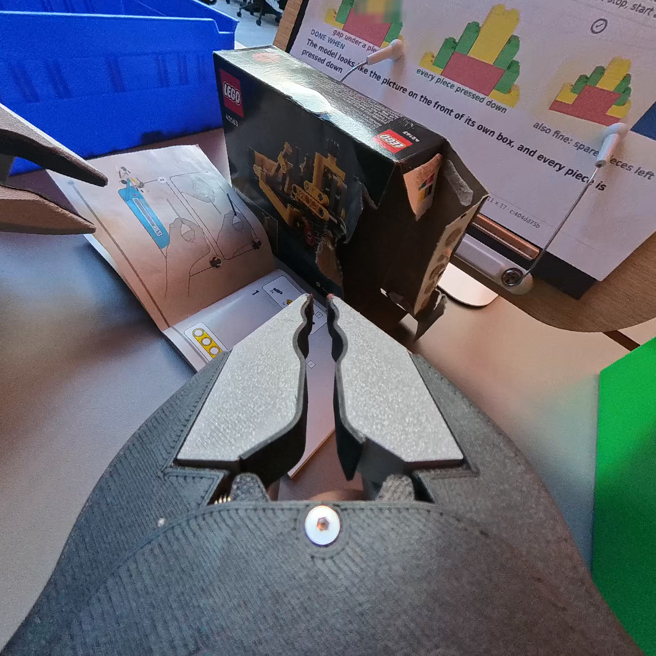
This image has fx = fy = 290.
more remote of the spot at (234, 130) and the spot at (354, 233): the spot at (234, 130)
Euclidean the spot at (618, 241)–the spot at (653, 198): 0.025 metres
range to the spot at (155, 312): 0.182 metres
nearest pick (the spot at (415, 284), the spot at (514, 381)): the spot at (415, 284)
the spot at (618, 241) distance from lens: 0.173 metres
camera depth of the spot at (653, 198): 0.164 metres
